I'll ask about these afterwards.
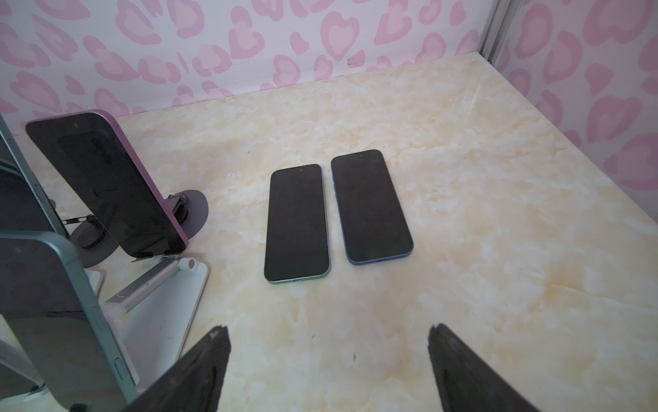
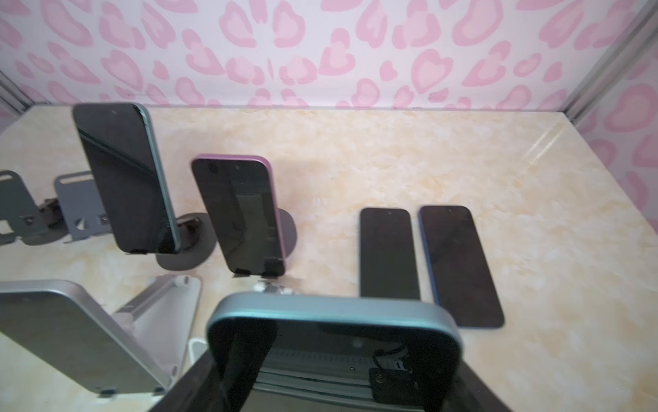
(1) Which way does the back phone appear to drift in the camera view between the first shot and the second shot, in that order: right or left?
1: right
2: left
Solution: 1
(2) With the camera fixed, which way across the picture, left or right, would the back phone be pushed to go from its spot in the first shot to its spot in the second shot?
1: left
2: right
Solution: 2
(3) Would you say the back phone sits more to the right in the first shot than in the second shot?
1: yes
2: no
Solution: 2
